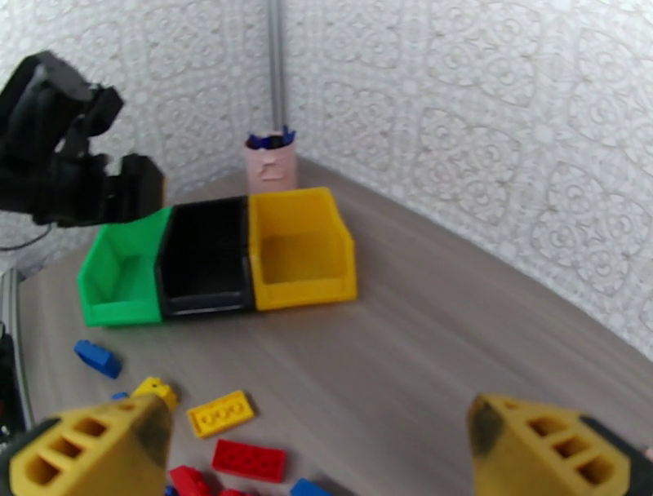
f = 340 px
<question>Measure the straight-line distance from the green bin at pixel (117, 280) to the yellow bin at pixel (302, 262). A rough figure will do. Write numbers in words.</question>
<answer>Thirty centimetres</answer>
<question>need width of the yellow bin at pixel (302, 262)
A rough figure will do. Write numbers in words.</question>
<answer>Twelve centimetres</answer>
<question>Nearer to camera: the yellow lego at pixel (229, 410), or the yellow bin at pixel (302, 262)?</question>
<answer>The yellow lego</answer>
